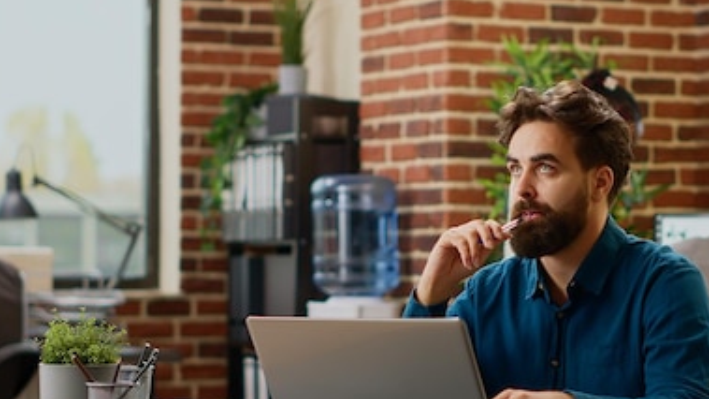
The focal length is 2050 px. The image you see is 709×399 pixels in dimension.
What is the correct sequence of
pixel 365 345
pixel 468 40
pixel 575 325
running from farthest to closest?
pixel 468 40 → pixel 575 325 → pixel 365 345

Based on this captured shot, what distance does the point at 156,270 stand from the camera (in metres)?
7.72

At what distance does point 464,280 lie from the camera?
3.49 metres

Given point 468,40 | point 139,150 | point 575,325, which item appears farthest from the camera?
point 139,150

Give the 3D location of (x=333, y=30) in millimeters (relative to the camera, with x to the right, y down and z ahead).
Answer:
(-72, -588, 7198)

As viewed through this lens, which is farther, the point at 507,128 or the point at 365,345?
the point at 507,128

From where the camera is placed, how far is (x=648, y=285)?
326 cm

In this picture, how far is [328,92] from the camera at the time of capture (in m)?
7.24

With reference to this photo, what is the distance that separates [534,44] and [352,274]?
3.16ft

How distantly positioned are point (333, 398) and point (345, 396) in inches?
0.8

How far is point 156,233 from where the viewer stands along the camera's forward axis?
7731 millimetres

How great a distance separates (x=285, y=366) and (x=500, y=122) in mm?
730

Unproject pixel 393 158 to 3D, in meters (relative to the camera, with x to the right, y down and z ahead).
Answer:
(0.13, -0.13, 6.70)

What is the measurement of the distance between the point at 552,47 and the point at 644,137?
0.46m

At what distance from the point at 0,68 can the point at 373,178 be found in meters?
1.68

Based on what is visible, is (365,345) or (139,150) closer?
(365,345)

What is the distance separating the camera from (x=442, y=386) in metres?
2.73

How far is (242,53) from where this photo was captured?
7.68 metres

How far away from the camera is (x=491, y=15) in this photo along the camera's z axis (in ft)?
21.1

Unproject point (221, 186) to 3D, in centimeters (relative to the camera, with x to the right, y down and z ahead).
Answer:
(-47, -5, 733)

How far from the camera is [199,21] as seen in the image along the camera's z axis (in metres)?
7.62

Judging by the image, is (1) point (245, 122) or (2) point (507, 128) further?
(1) point (245, 122)

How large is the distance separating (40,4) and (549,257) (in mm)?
4512
